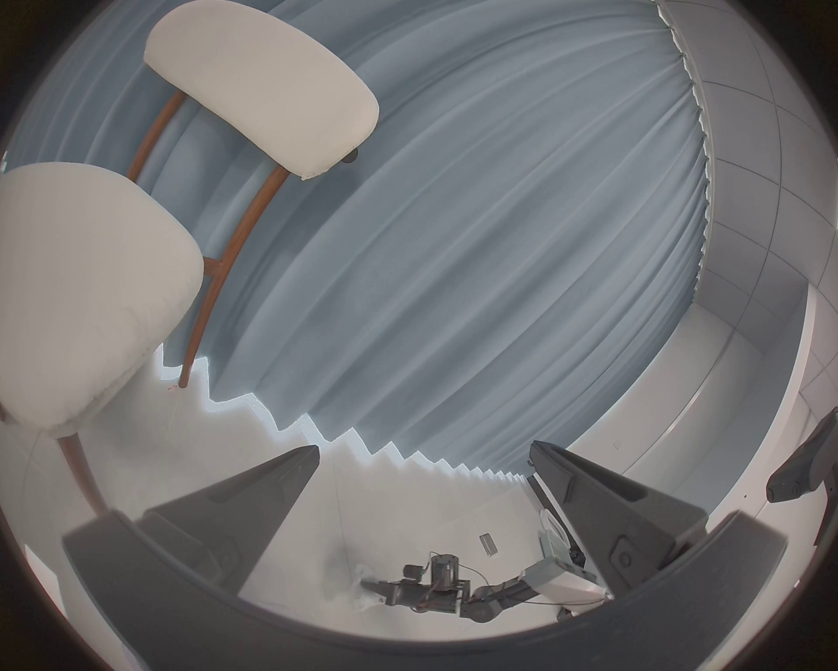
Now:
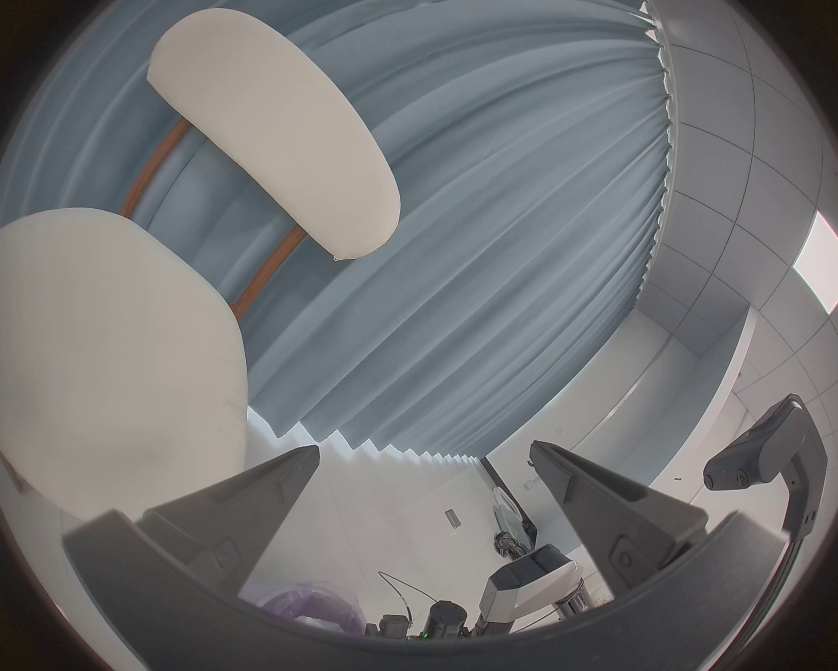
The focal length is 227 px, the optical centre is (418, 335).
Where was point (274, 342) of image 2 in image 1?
[262, 307]
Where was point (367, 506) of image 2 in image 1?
[380, 522]
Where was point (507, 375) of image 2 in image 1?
[558, 375]
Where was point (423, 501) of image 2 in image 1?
[454, 522]
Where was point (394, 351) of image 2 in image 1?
[412, 331]
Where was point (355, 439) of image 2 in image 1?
[375, 441]
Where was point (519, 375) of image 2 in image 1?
[572, 376]
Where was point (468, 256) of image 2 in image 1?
[492, 202]
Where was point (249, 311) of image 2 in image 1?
[247, 281]
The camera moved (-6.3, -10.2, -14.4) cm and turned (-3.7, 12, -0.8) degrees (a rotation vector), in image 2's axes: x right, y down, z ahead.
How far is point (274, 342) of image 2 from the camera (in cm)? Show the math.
Same point in image 1: (262, 307)
Lens distortion: too large to triangulate
Depth ≈ 46.7 cm
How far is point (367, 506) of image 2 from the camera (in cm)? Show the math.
Same point in image 1: (380, 522)
Lens distortion: too large to triangulate
Depth ≈ 76.4 cm
